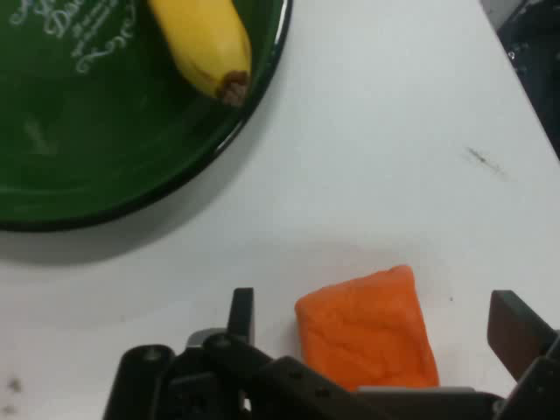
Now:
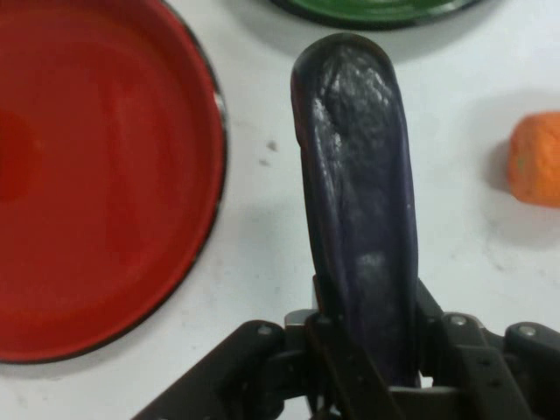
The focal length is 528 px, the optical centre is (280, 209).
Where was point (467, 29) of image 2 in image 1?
[234, 192]
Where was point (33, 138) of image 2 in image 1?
out of view
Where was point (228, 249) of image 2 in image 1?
out of view
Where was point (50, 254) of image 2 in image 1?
out of view
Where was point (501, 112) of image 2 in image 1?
[298, 287]
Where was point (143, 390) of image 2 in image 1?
out of view
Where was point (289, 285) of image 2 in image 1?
out of view
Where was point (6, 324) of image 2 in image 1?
out of view
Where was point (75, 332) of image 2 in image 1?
out of view
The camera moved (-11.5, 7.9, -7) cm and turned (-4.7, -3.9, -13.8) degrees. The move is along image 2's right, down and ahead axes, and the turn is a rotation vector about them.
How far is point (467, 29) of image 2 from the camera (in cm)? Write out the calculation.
In image 1: (234, 192)
Lens distortion: small
With the camera's turn undone = (234, 192) rotated by (4.7, 3.9, 13.8) degrees = (280, 143)
Parallax in x = 280 - 467 = -187 px
Pixels from centre = 280 - 280 = 0 px
Depth = (focal length * move right - pixels from centre * move ahead) / parallax = (528 * (-11.5) - 0 * (-7)) / (-187) = (-6072 - 0) / (-187) = -6072 / (-187) = 32.5 cm
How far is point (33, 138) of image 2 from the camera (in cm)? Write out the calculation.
In image 1: out of view, so can't triangulate
Depth ~ 34.9 cm
